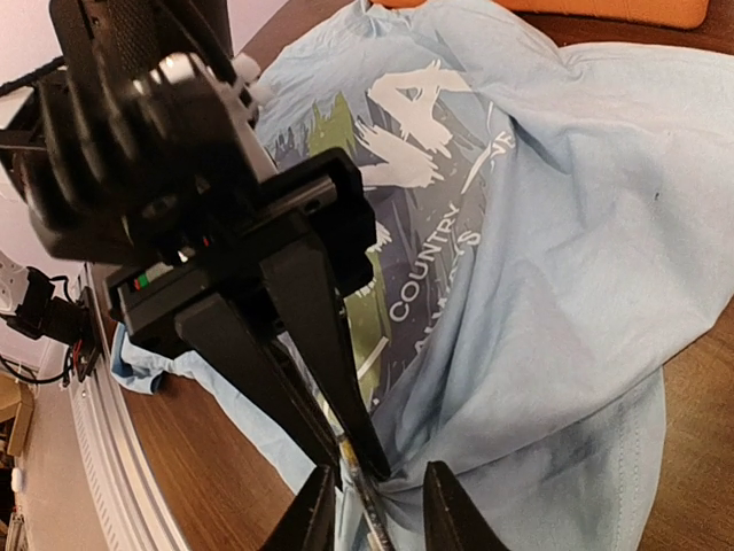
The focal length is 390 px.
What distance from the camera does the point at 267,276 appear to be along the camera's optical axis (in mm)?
112

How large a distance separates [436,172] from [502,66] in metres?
0.084

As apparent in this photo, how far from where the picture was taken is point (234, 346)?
0.357 ft

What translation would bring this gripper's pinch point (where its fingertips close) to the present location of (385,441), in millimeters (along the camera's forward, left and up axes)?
(73, -4, -21)

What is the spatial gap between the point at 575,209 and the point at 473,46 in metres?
0.133

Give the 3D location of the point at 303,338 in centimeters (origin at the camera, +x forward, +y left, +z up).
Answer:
(11.2, 2.0, -1.9)

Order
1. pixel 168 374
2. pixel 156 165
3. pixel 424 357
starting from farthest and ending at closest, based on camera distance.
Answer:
1. pixel 168 374
2. pixel 424 357
3. pixel 156 165

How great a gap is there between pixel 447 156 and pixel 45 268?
2.506 ft

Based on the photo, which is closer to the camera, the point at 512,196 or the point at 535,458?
the point at 535,458

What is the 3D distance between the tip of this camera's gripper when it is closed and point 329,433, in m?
0.028

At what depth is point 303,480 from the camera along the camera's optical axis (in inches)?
7.63

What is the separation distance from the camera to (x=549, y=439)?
135 mm

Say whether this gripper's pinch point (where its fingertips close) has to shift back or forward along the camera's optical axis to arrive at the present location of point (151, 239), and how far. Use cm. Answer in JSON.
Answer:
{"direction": "back", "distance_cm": 2.0}

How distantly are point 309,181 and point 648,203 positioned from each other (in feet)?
0.476

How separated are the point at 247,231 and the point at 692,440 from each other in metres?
0.188

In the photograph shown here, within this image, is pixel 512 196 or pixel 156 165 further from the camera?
pixel 512 196

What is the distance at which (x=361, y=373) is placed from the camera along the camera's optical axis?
0.200 meters

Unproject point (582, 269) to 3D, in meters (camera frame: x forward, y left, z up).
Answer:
(0.159, -0.095, 0.002)

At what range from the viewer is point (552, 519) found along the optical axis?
0.407 ft

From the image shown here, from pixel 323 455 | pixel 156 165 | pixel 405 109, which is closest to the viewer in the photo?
pixel 156 165

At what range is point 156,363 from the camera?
290 millimetres

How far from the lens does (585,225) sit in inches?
6.64

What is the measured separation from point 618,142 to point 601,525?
168 mm

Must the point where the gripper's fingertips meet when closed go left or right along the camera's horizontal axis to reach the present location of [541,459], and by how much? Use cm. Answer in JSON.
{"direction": "right", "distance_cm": 6.7}

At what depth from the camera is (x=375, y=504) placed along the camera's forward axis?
0.361ft

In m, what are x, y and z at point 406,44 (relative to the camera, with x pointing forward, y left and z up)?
(0.316, -0.031, 0.211)
